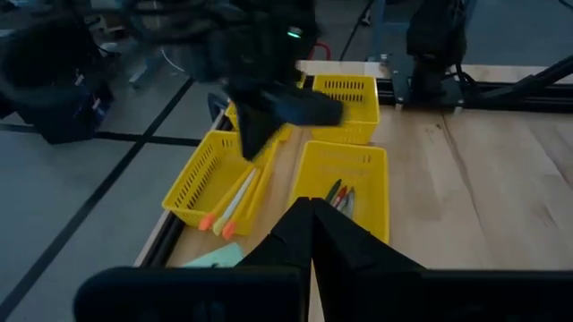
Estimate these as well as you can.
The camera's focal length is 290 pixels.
(1) Would moving right or moving left take the gripper toward the teal pen at (338, 182)?
1: right
2: left
Solution: 1
(2) Tell me: which way should the gripper move sideways to line up with the yellow bin at (333, 161), left or right?
1: right
2: left
Solution: 1
(3) Would the fingertips move past the yellow bin at (333, 161) with the gripper advancing 20 cm?
1: Yes
2: No
Solution: 2
